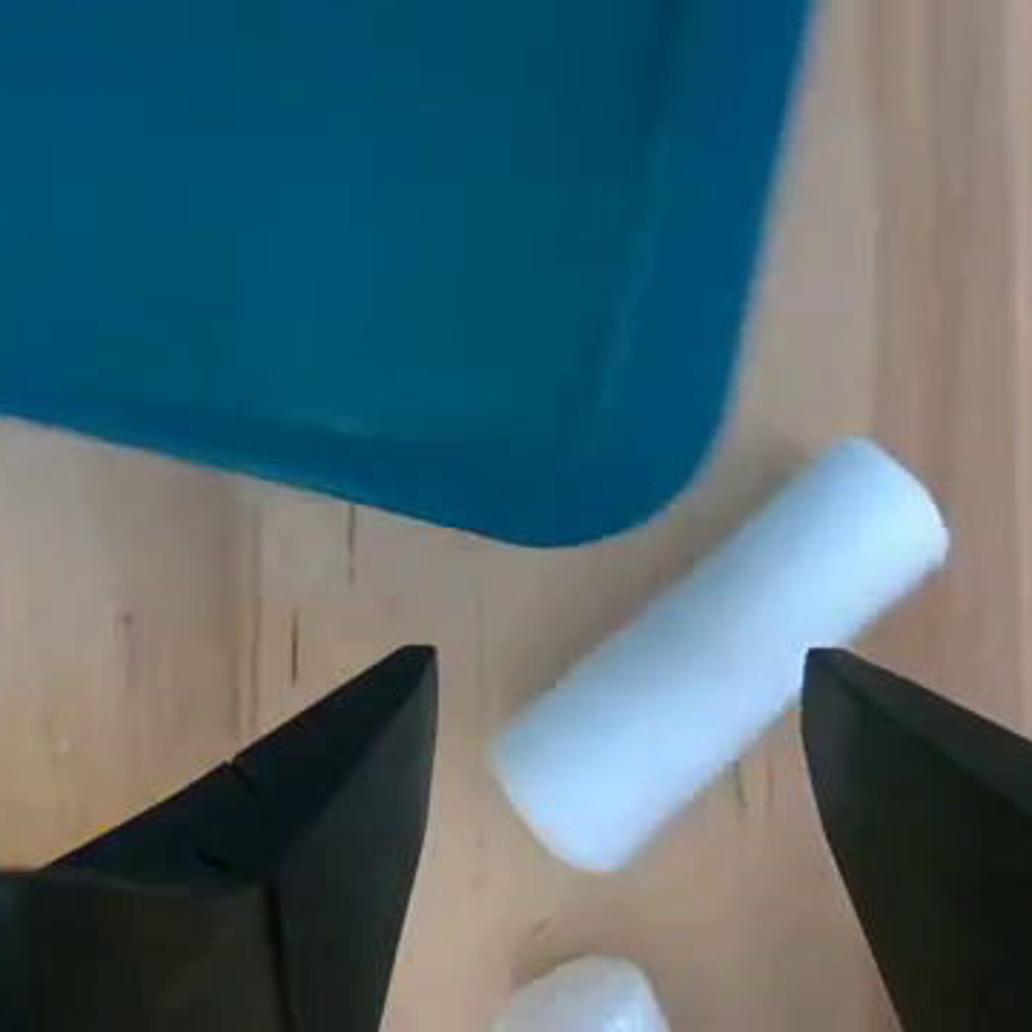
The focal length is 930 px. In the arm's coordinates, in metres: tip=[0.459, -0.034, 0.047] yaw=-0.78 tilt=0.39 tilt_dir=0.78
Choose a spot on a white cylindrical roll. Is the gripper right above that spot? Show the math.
White cylindrical roll: at (660, 706)
Spot straight below the gripper: (617, 647)
Offset right in the picture ~ 0.006 m
Offset up in the picture ~ -0.009 m
Picture right, in the arm's axes = (cos(yaw), sin(yaw)) = (cos(-0.78), sin(-0.78)) = (0.711, -0.703)
Picture up, in the arm's axes = (-sin(yaw), cos(yaw)) = (0.703, 0.711)
Move = offset right * picture right + offset up * picture up = 0.006 * (0.711, -0.703) + (-0.009) * (0.703, 0.711) = (-0.002, -0.011) m
Goal = tip + move = (0.459, -0.034) + (-0.002, -0.011) = (0.457, -0.045) m
Distance to move = sqrt((-0.002)**2 + (-0.011)**2) = 0.011 m
Lined up (within 0.02 m)? 0.011 < 0.02, so yes
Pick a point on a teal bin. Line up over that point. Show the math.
Teal bin: at (322, 245)
Spot straight below the gripper: (617, 647)
Offset right in the picture ~ -0.049 m
Offset up in the picture ~ 0.067 m
Picture right, in the arm's axes = (cos(yaw), sin(yaw)) = (cos(-0.78), sin(-0.78)) = (0.711, -0.703)
Picture up, in the arm's axes = (-sin(yaw), cos(yaw)) = (0.703, 0.711)
Move = offset right * picture right + offset up * picture up = -0.049 * (0.711, -0.703) + 0.067 * (0.703, 0.711) = (0.012, 0.082) m
Goal = tip + move = (0.459, -0.034) + (0.012, 0.082) = (0.471, 0.048) m
Distance to move = sqrt(0.012**2 + 0.082**2) = 0.083 m
Lined up to begin with (within 0.02 m)? 0.083 >= 0.02, so no
